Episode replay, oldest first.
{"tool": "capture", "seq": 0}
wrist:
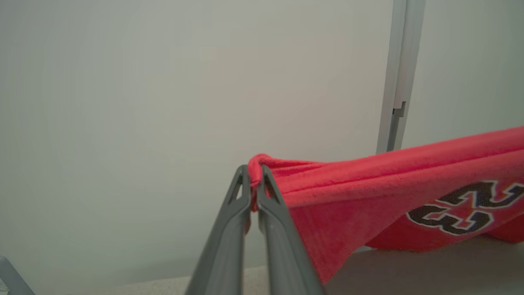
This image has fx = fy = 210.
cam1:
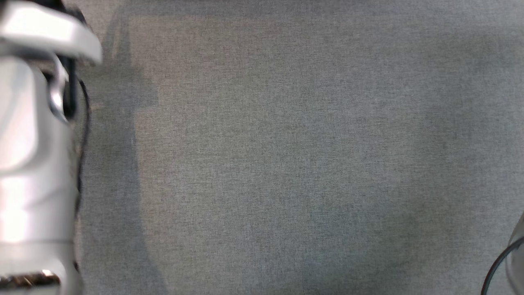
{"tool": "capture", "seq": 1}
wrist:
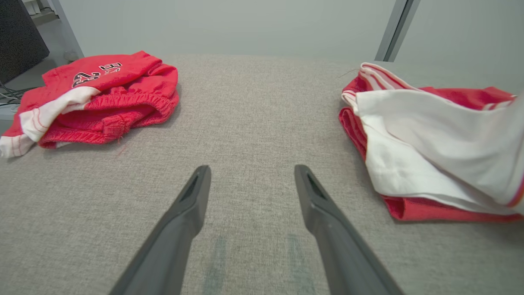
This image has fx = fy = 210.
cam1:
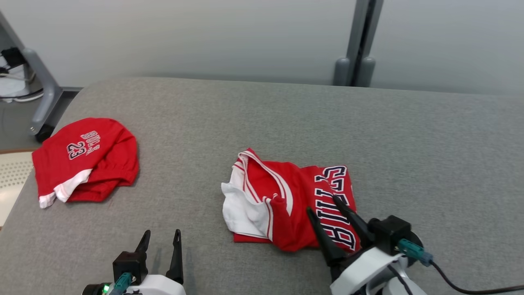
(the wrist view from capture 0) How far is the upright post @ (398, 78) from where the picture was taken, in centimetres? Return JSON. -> {"result_cm": 44.3}
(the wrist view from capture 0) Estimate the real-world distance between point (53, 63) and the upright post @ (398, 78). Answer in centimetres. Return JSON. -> {"result_cm": 67.3}
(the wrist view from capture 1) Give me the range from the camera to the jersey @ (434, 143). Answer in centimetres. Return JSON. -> {"result_cm": 14.2}
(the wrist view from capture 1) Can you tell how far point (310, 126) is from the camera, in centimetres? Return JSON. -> {"result_cm": 21.8}
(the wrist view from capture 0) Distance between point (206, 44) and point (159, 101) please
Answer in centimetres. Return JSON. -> {"result_cm": 14.0}
